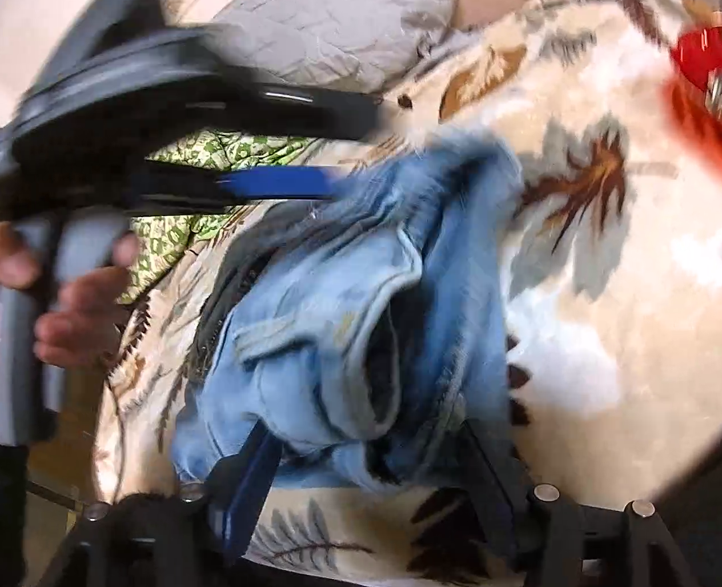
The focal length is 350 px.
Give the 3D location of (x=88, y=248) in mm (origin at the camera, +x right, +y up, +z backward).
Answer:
(-104, 20, -104)

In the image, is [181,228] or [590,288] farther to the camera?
[181,228]

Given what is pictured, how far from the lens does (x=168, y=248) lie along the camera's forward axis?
0.644 metres

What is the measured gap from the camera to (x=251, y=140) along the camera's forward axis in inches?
23.59

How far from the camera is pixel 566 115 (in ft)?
0.698

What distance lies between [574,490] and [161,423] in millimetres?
420

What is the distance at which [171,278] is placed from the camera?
626mm

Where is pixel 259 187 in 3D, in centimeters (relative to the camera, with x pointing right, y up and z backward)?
(-5.5, 5.8, -17.8)

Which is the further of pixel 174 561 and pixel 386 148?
pixel 386 148

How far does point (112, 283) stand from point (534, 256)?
0.655 ft

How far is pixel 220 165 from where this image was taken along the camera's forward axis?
0.605 metres

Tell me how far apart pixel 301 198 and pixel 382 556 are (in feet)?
0.654

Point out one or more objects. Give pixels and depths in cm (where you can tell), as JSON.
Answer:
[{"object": "cream leaf-patterned blanket", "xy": [645, 299], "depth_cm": 11.9}, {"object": "blue denim pants", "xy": [359, 327]}, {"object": "green patterned cloth", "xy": [213, 150], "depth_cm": 60.4}, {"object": "grey pillow", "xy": [348, 23]}]

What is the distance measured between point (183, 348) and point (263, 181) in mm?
326

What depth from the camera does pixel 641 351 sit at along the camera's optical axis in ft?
0.362

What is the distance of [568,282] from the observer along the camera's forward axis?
0.486 feet

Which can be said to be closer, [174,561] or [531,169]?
[174,561]

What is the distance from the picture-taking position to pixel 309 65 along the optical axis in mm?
475
